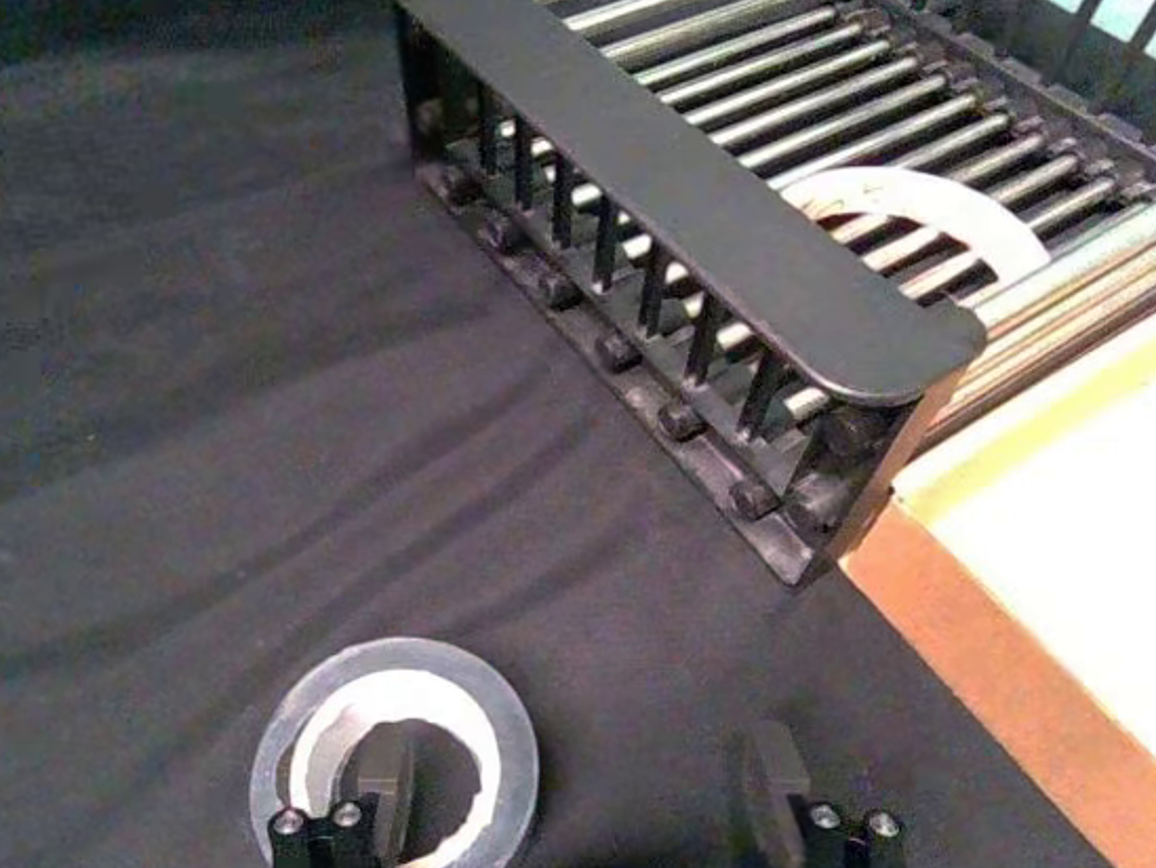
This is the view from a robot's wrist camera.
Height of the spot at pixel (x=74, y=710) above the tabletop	0.000 metres
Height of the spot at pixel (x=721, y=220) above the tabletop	0.087 metres
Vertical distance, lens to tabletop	0.199 metres
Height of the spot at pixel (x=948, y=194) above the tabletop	0.022 metres
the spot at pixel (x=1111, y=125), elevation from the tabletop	0.018 metres
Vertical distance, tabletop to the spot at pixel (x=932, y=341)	0.087 metres
